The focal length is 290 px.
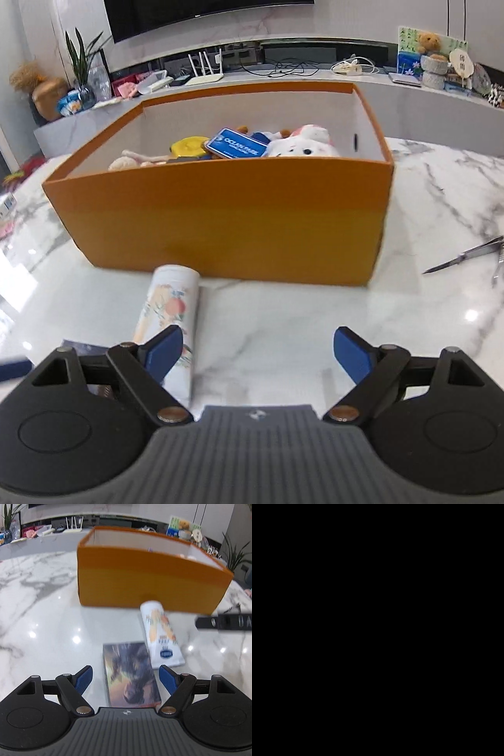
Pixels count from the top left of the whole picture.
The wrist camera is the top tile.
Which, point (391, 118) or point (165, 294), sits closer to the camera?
point (165, 294)

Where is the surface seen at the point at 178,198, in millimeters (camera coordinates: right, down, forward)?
(-48, -35, 183)

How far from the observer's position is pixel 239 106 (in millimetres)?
312

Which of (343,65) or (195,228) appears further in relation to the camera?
(343,65)

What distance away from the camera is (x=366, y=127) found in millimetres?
217

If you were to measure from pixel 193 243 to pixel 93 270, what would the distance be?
0.14 m

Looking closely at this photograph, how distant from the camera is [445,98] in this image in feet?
2.94

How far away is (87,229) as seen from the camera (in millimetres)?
226

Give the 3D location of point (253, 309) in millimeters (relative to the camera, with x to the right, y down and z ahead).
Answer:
(1, 43, 215)

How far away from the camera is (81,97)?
1452 millimetres

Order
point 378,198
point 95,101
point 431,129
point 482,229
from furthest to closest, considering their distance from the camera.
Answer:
point 95,101 → point 431,129 → point 482,229 → point 378,198

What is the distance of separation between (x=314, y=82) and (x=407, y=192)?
163 mm

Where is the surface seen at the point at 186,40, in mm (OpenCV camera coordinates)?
(-365, -1146, 1224)

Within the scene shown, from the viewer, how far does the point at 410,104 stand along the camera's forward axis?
0.97 m

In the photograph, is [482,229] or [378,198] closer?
[378,198]

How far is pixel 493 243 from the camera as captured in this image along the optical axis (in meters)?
0.20

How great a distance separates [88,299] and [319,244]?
219 mm

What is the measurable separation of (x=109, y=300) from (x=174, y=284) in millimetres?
86

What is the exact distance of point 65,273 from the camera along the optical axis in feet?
0.92

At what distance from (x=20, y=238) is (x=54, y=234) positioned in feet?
0.37

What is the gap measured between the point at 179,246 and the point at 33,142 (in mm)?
2495

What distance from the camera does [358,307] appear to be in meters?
0.20

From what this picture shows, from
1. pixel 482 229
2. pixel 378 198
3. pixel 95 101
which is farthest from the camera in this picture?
pixel 95 101
